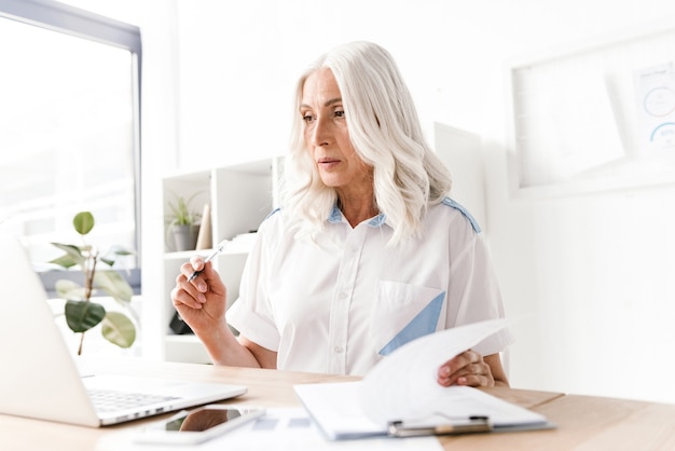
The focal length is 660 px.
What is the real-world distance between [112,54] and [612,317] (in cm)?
285

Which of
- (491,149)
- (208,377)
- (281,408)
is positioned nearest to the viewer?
(281,408)

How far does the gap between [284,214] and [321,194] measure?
0.38 ft

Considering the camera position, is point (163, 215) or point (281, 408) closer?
point (281, 408)

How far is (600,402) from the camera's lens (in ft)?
2.41

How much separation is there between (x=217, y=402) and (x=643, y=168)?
1.66m

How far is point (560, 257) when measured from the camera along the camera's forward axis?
7.11 feet

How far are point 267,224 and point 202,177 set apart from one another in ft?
5.04

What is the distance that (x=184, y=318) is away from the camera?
1.36 meters

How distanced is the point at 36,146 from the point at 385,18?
1814 millimetres

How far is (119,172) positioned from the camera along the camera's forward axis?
3582 millimetres

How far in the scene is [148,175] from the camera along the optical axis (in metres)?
3.42

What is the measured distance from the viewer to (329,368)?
147 cm

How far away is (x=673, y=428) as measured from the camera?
24.2 inches

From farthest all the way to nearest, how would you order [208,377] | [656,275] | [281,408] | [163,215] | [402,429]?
[163,215] → [656,275] → [208,377] → [281,408] → [402,429]

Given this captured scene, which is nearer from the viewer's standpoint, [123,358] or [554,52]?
[123,358]

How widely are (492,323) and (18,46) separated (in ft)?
10.6

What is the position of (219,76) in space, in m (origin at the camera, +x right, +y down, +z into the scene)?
(-0.60, -0.76, 3.39)

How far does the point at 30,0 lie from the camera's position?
321 cm

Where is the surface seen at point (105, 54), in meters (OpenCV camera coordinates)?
(-1.25, -0.92, 3.56)

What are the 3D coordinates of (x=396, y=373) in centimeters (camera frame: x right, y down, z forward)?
(5, 14, 60)

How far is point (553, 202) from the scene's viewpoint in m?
2.19
